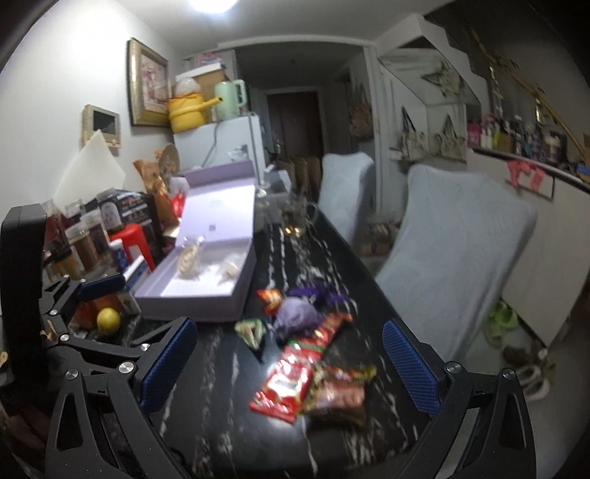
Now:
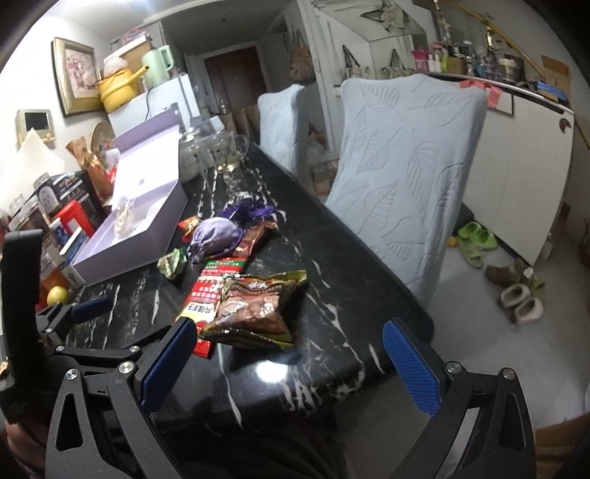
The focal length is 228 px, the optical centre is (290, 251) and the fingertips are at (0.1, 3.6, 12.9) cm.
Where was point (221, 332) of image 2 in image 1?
[319, 412]
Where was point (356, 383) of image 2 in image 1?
[400, 449]
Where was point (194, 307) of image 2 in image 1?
[281, 382]
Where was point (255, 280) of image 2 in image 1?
[339, 371]
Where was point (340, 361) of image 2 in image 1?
[393, 434]
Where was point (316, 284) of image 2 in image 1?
[381, 377]
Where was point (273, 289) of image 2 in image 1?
[358, 383]
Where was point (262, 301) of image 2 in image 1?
[352, 393]
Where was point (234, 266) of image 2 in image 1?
[316, 351]
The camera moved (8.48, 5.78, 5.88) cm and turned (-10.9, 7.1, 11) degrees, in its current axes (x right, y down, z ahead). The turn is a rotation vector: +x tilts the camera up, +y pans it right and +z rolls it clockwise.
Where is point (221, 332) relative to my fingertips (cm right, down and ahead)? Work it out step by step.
Match in image 1: (319, 412)
Lens distortion: too large to triangulate
Depth ≈ 16.3 cm
Right of the camera ≈ -5.3 cm
Down from the camera ≈ 6.3 cm
Offset = (right, down, depth) - fingertips = (-5.3, 6.3, 16.3) - (0.1, 3.6, 12.9) = (-5.4, 2.7, 3.4) cm
Is that point where the fingertips would close? no
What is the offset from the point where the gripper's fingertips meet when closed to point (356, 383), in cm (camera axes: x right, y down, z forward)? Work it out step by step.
Match in image 1: (400, 449)
Lens distortion: too large to triangulate
Depth ≈ 14.8 cm
Right of the camera ≈ 5.1 cm
Down from the camera ≈ 10.1 cm
Offset = (right, down, depth) - fingertips = (5.1, 10.1, 14.8) - (0.1, 3.6, 12.9) = (5.0, 6.5, 1.9) cm
Is that point where the fingertips would close? no
